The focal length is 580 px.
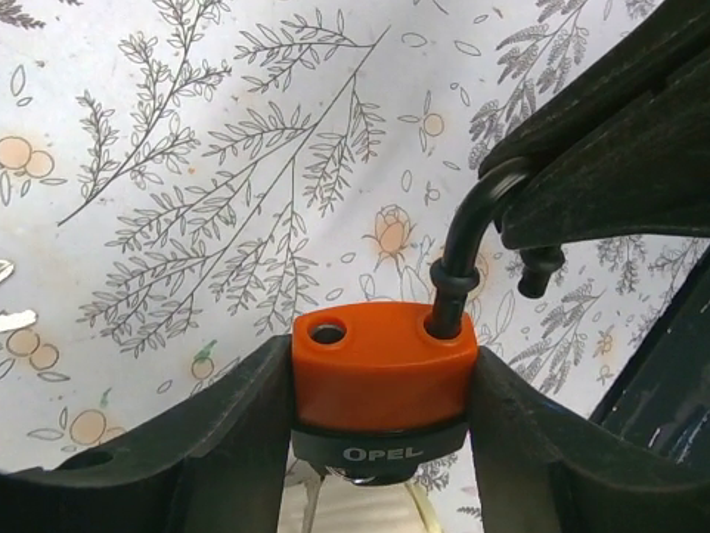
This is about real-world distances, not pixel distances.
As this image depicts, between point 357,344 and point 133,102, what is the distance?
124 millimetres

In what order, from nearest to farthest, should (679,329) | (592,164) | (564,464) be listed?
(564,464) < (592,164) < (679,329)

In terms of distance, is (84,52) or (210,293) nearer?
(84,52)

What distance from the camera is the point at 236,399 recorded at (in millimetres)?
103

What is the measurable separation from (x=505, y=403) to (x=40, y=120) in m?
0.168

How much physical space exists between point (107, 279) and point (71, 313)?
0.052ft

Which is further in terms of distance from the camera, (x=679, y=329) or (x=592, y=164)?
(x=679, y=329)

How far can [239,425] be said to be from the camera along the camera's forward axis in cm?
9.1

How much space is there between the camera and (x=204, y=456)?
0.249 ft

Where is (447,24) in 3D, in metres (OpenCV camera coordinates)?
(0.038, -0.097, 0.234)

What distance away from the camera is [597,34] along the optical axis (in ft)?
0.857

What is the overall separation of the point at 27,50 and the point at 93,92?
21 mm

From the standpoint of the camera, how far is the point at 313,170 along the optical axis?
22.2 cm

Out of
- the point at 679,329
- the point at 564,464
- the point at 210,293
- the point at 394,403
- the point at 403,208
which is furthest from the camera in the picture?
the point at 679,329

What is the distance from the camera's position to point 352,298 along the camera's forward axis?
0.235 m

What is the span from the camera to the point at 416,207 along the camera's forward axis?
240 mm

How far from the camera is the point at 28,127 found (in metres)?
0.187

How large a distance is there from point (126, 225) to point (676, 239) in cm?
26.7

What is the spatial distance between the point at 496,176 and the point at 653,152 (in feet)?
0.091

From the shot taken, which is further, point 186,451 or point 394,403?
point 394,403

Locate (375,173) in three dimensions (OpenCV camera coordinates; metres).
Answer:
(0.008, -0.037, 0.231)

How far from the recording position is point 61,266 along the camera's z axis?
195 millimetres

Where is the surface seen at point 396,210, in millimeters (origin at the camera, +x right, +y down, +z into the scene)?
(17, -23, 237)
